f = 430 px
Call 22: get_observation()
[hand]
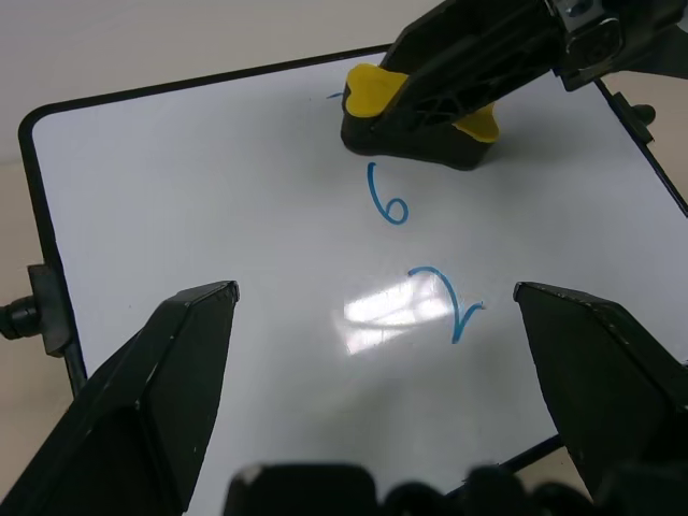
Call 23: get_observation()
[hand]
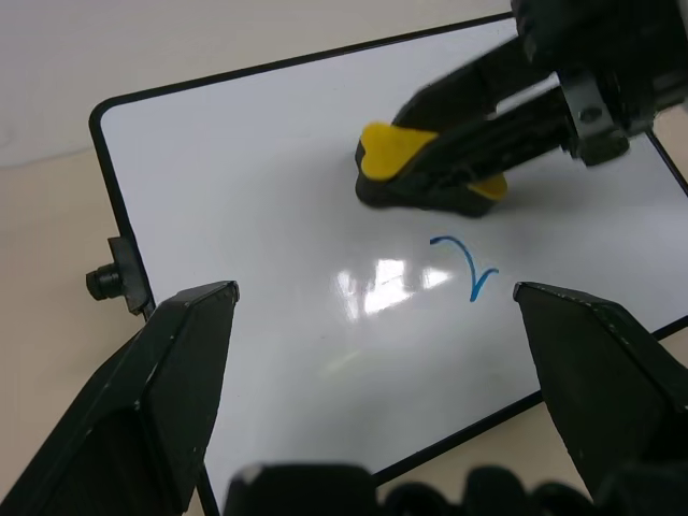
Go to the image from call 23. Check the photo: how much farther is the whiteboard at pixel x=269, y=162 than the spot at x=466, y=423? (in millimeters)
26

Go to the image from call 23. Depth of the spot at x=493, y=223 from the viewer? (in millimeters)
200

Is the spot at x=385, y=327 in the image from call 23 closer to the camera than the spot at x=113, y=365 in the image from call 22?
no

